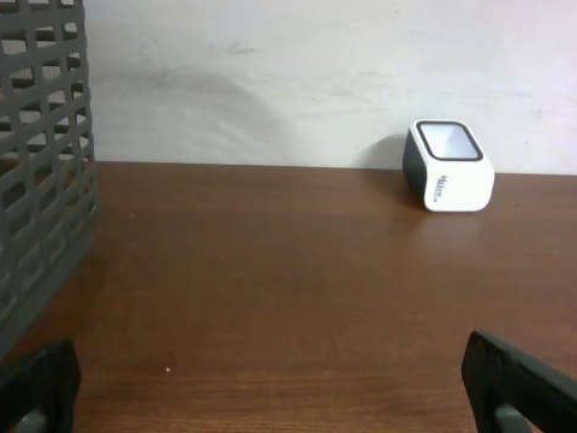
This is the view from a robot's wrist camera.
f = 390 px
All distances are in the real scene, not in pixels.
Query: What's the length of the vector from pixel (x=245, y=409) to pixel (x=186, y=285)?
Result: 14 cm
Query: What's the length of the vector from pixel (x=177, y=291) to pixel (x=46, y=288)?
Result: 11 cm
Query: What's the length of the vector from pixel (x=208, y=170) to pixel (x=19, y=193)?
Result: 34 cm
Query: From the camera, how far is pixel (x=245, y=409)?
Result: 26 cm
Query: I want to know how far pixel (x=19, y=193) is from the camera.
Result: 28 cm
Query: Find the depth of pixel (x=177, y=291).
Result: 36 cm
